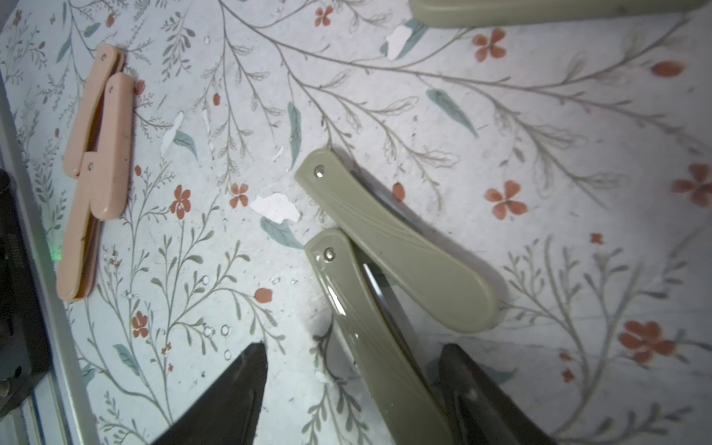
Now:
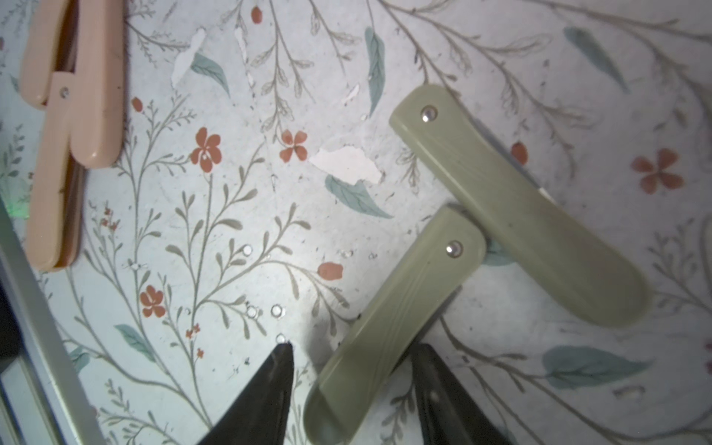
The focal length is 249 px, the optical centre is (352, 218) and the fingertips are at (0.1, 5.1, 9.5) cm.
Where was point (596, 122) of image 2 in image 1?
[455, 162]
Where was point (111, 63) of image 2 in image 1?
[121, 143]
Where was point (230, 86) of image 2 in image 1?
[198, 152]
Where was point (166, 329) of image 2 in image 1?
[148, 347]
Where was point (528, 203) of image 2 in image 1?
[393, 235]
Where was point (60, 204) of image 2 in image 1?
[81, 248]
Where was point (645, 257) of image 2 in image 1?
[501, 275]
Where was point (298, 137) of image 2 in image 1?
[242, 188]
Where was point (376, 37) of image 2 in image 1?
[295, 108]
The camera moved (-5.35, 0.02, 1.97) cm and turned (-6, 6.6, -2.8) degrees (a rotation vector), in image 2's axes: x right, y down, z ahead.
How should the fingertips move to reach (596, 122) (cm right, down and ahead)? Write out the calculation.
In image 1: (455, 162)
Lens distortion: small
Corrected for the turn = (455, 162) rotated by (6, -6.6, 2.8) degrees = (428, 141)
Shift in x = 428 - 596 = -168 px
Pixels from centre = 428 - 352 = 76 px
Depth = (focal length · move right - pixels from centre · move ahead) / shift = (249 · (-5.35) - 76 · 1.97) / (-168) = (-1332.15 - 149.72) / (-168) = -1481.87 / (-168) = 8.8 cm
Right of the camera ≈ 8.7 cm
Down from the camera ≈ -3.2 cm
From the fingertips = (right, down, depth) - fingertips = (8.7, -3.2, 8.8) - (0.1, 5.1, 9.5) = (8.6, -8.3, -0.7) cm
Would the fingertips close on that exact spot? no
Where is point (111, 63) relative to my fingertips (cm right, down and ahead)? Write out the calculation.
In image 1: (121, 143)
Lens distortion: small
Corrected for the turn = (121, 143) rotated by (6, -6.6, 2.8) degrees = (54, 87)
Shift in x = 54 - 111 = -57 px
Pixels from centre = 54 - 352 = -298 px
Depth = (focal length · move right - pixels from centre · move ahead) / shift = (249 · (-5.35) - (-298) · 1.97) / (-57) = (-1332.15 - (-587.06)) / (-57) = -745.09 / (-57) = 13.1 cm
Right of the camera ≈ -12.7 cm
Down from the camera ≈ -7.6 cm
From the fingertips = (right, down, depth) - fingertips = (-12.7, -7.6, 13.1) - (0.1, 5.1, 9.5) = (-12.8, -12.7, 3.6) cm
Would the fingertips close on that exact spot? no
